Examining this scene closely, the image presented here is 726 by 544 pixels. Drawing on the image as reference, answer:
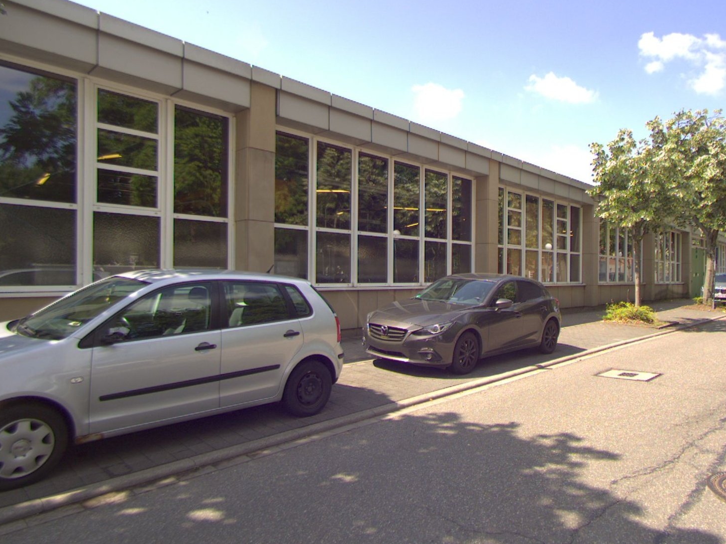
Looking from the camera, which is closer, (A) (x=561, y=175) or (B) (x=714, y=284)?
(A) (x=561, y=175)

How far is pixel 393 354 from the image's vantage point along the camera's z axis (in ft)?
23.6

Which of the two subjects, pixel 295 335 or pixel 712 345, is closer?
pixel 295 335

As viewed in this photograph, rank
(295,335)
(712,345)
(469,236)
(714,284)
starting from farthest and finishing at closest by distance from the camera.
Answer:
(714,284), (469,236), (712,345), (295,335)

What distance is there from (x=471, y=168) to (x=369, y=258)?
3.98m

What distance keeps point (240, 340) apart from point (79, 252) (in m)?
4.29

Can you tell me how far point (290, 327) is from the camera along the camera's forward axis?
5.08m

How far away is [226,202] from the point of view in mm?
9130

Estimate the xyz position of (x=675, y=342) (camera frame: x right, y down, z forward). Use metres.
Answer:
(6.81, 1.47, 10.11)

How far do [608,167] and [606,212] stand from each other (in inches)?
52.7

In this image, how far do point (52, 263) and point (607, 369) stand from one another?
8438mm

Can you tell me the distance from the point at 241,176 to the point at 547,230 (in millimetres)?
12778

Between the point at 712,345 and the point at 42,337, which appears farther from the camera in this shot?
the point at 712,345

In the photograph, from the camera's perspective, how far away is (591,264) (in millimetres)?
19248

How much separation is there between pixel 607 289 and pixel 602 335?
11.7 m

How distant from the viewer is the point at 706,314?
16.8 m

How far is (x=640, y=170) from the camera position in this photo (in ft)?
42.3

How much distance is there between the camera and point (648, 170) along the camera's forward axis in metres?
12.6

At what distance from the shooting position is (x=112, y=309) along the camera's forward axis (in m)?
4.01

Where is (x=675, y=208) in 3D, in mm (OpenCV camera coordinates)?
(9653, -1884, 14320)

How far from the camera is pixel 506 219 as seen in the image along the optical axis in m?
15.9

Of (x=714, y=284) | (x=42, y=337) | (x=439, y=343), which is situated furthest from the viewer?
(x=714, y=284)

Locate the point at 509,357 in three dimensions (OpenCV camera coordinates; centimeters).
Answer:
(257, 144, 834)
